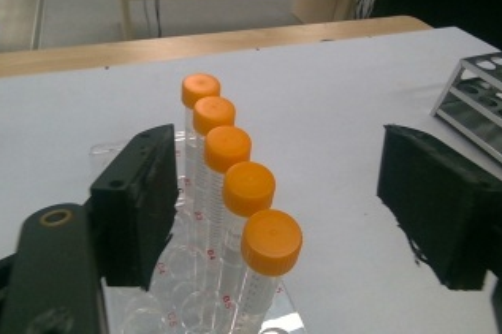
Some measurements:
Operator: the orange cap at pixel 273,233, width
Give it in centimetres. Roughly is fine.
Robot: 2 cm
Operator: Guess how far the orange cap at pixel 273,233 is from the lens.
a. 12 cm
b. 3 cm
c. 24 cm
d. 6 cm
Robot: a
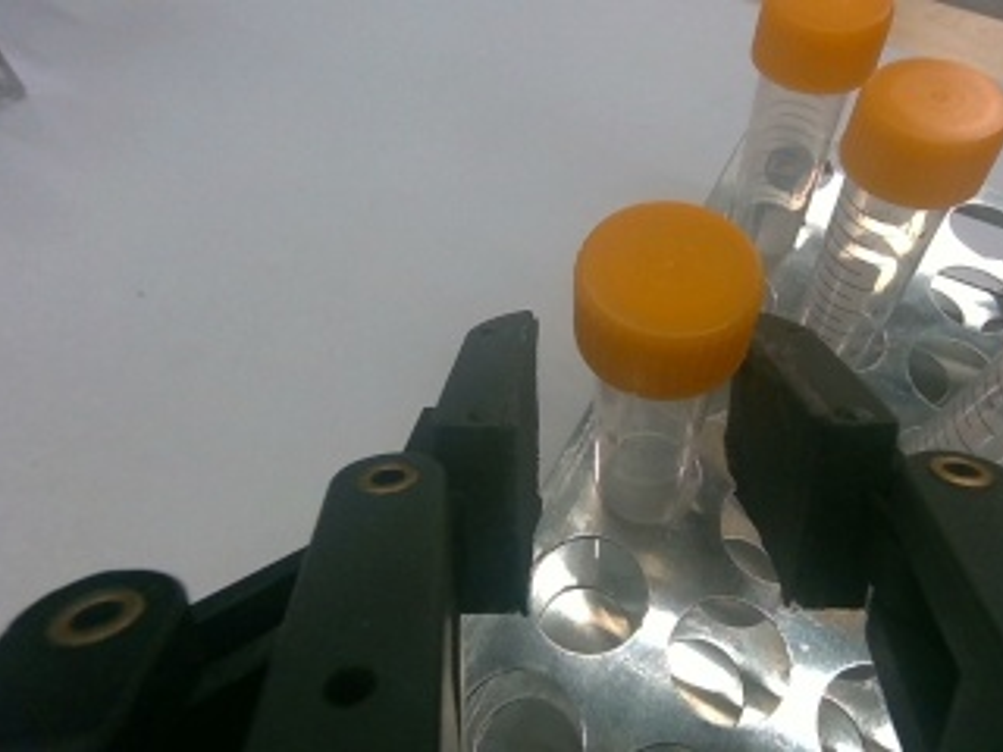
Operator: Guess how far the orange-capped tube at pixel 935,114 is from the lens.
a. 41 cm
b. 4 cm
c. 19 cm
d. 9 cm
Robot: d
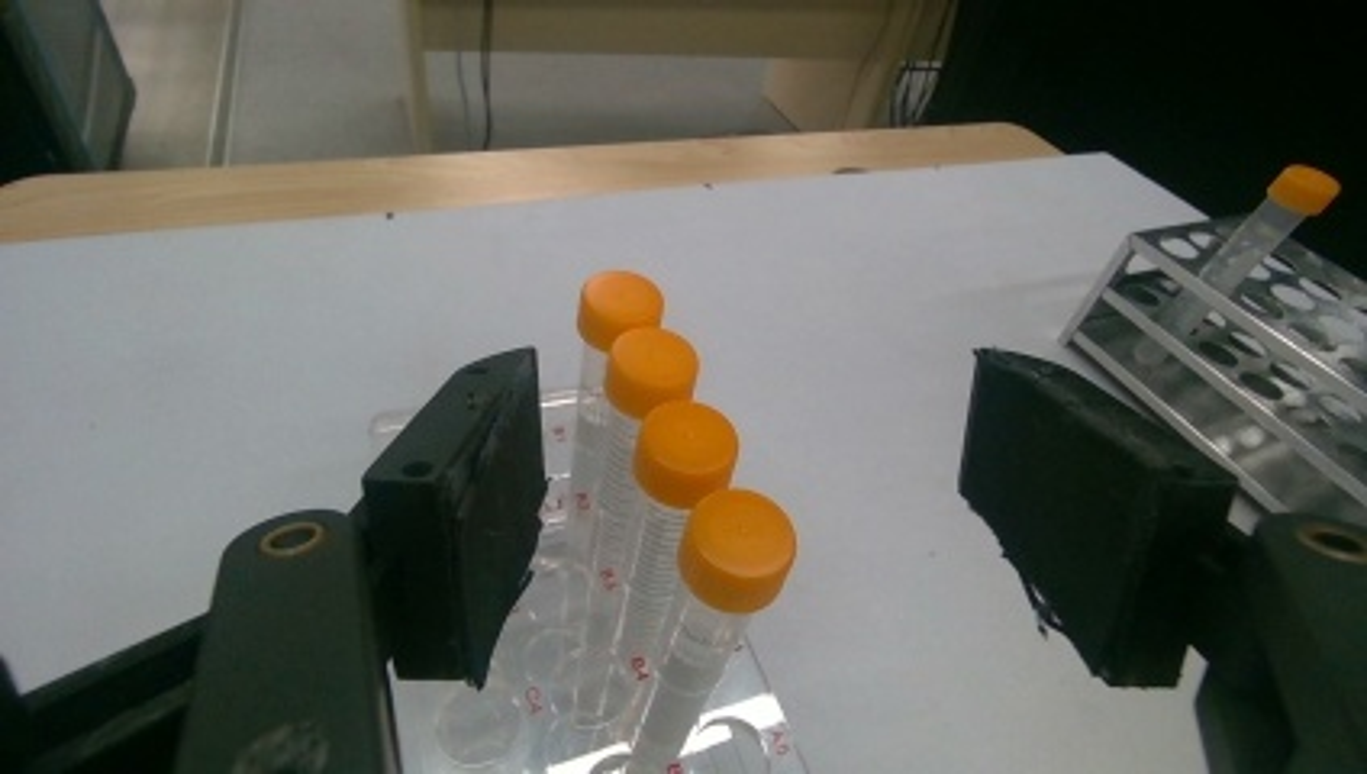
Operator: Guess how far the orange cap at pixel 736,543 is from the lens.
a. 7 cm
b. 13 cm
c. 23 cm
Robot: b
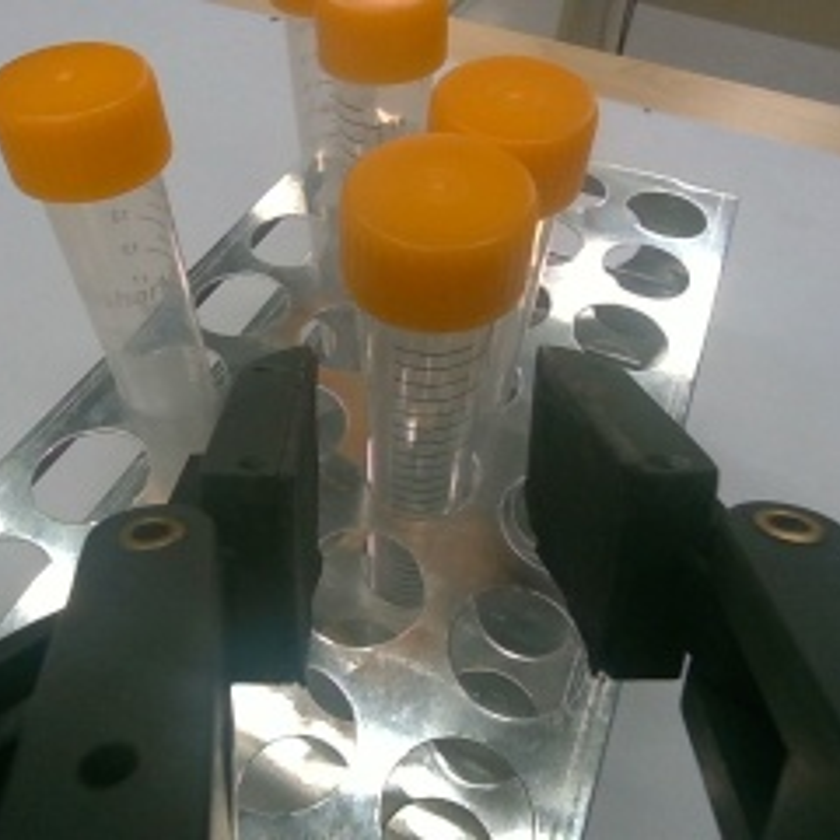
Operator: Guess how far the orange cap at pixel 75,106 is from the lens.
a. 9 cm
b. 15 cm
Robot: a
